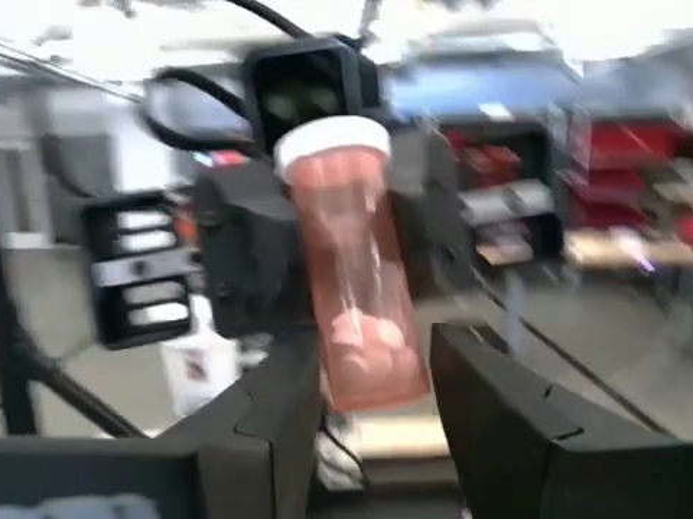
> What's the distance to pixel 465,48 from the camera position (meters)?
Seen from the camera, pixel 465,48 lies at a depth of 4.479m.
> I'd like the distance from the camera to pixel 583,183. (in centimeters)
From the lens, pixel 583,183 is about 438.3cm away.
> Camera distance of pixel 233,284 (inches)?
The distance between the lens and pixel 233,284 is 6.6in.
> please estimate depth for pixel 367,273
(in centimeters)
Pixel 367,273 sits 10.7cm from the camera.
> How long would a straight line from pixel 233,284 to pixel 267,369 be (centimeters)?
The distance from pixel 233,284 to pixel 267,369 is 9.3cm.
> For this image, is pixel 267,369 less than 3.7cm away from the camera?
No
